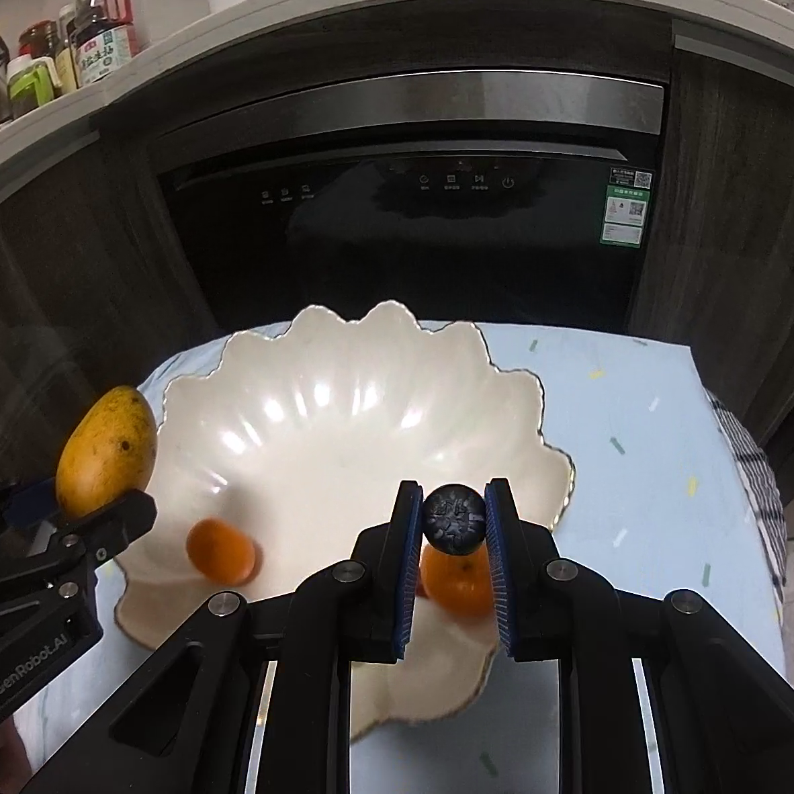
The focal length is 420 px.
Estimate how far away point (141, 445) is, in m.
0.135
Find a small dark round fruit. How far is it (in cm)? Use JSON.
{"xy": [451, 513], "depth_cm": 11.1}
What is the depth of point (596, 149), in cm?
32.5
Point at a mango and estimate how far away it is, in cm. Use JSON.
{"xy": [108, 459], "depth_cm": 11.9}
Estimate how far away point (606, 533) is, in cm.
23.5
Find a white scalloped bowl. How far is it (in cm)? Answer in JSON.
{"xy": [298, 440], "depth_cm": 29.3}
